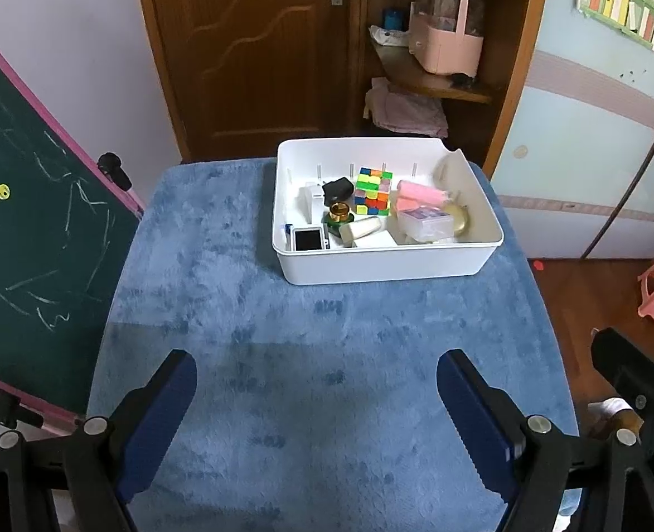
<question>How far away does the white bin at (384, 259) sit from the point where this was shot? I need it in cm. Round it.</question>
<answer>43 cm</answer>
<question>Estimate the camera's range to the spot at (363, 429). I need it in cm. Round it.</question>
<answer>36 cm</answer>
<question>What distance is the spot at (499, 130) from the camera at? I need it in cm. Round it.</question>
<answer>82 cm</answer>
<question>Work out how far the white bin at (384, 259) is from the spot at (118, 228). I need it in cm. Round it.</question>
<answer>58 cm</answer>
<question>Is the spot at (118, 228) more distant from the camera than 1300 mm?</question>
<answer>No</answer>
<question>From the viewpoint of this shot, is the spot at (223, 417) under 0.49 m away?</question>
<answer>Yes</answer>
